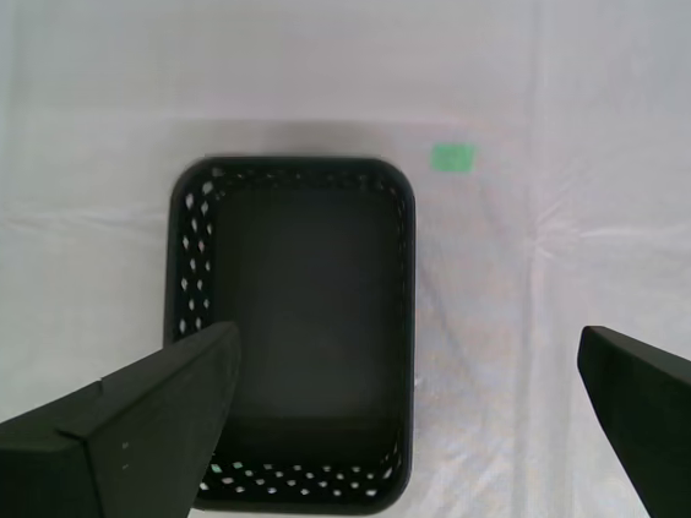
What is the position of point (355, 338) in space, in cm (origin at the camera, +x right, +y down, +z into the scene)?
(0.7, 5.2, 31.1)

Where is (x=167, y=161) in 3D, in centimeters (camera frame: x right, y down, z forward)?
(-12.1, -6.7, 32.9)

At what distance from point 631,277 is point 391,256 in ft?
0.517

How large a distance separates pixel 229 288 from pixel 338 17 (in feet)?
0.653

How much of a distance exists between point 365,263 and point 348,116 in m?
0.100

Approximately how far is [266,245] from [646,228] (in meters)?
0.251

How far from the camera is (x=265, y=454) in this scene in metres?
0.309

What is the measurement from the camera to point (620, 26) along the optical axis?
0.309 meters

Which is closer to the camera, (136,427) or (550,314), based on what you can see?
(136,427)

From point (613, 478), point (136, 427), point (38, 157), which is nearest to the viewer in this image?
point (136, 427)

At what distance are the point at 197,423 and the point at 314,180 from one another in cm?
22.5

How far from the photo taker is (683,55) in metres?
0.305

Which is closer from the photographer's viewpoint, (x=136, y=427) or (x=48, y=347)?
(x=136, y=427)

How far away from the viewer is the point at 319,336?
1.029 ft

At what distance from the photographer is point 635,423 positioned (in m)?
0.084

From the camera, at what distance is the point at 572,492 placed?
297mm

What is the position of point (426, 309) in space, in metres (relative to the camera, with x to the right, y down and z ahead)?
(0.054, 0.033, 0.310)

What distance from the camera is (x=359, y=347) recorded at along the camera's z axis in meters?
0.311

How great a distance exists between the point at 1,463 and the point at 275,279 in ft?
0.887

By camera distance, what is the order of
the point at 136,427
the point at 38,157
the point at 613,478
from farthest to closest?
the point at 38,157 > the point at 613,478 > the point at 136,427

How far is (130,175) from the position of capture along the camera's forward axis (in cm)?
33.1

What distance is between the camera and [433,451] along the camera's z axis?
30.5cm
